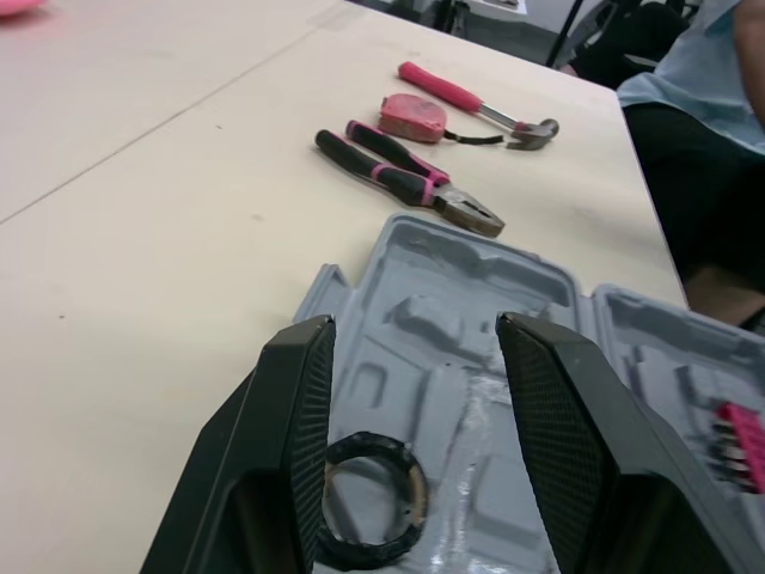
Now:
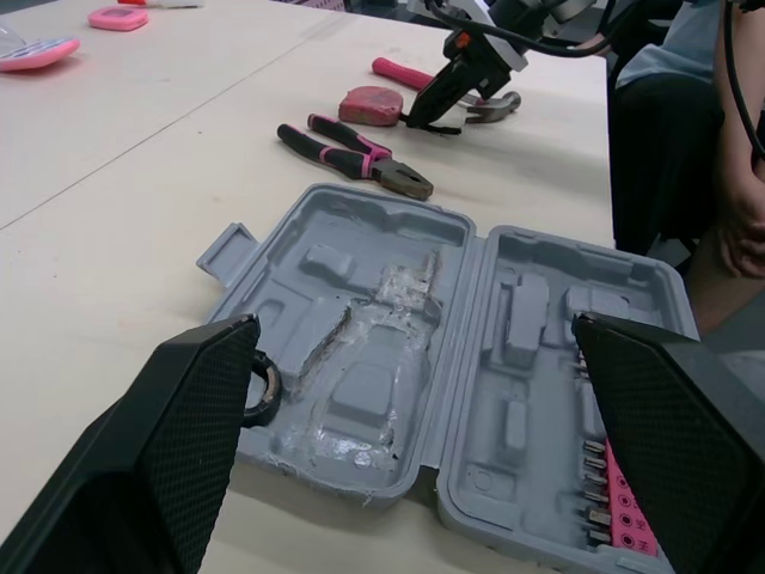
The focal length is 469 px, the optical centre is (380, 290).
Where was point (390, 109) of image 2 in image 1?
[435, 125]
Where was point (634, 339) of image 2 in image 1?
on the gripper
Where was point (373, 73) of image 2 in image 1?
[399, 78]
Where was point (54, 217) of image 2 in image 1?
[48, 223]
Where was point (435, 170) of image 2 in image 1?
[495, 202]
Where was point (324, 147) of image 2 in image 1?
[377, 164]
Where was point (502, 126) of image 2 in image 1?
[544, 156]
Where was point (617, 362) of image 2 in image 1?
on the gripper
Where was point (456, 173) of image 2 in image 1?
[516, 208]
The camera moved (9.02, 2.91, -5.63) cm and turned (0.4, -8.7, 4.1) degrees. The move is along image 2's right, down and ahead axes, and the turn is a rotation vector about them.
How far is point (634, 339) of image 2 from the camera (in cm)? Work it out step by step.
In image 1: it moves with the camera, so can't triangulate
Estimated depth ≈ 7.9 cm
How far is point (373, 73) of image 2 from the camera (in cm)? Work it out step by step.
In image 1: (399, 78)
Lens distortion: small
Corrected for the turn = (399, 78) rotated by (-0.4, 8.7, -4.1) degrees = (456, 75)
Shift in x = 456 − 373 = 83 px
Pixels from centre = 456 − 380 = 76 px
Depth = (focal length × move right − pixels from centre × move ahead) ÷ shift = (469 × 9.02 − 76 × (-5.63)) ÷ 83 = (4230.38 − (-427.88)) ÷ 83 = 4658.26 ÷ 83 = 56.1 cm
